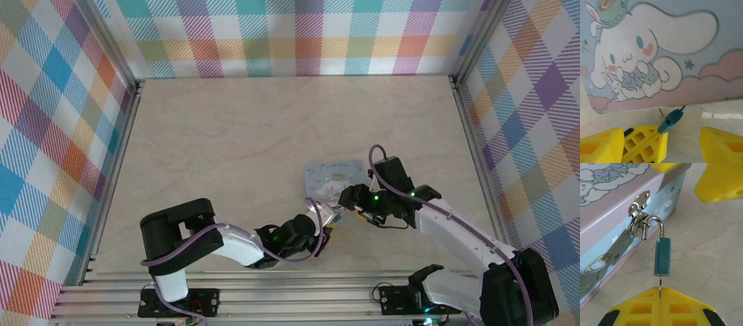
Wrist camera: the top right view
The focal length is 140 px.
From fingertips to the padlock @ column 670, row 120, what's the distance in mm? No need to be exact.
Looks like 46 mm.
